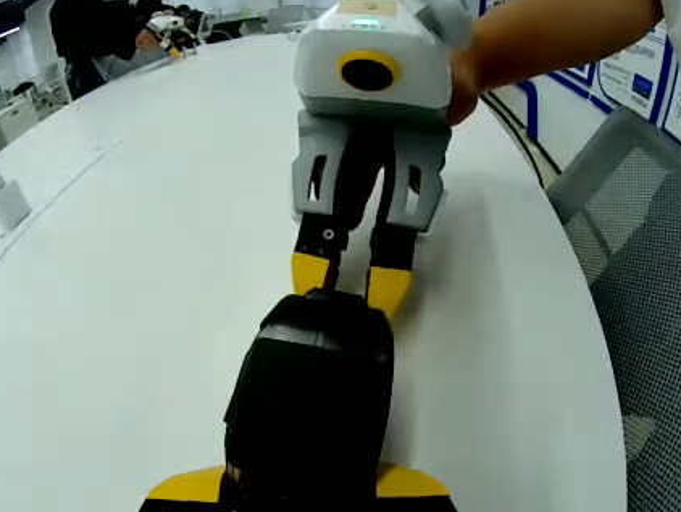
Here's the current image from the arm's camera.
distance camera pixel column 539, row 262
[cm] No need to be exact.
25cm.
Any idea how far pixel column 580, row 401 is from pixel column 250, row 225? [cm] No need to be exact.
27cm.
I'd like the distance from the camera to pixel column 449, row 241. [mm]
261mm.
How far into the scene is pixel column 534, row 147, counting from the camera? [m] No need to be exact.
2.68m.
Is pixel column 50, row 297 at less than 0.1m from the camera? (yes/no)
No.
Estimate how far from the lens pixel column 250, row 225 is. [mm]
262mm.
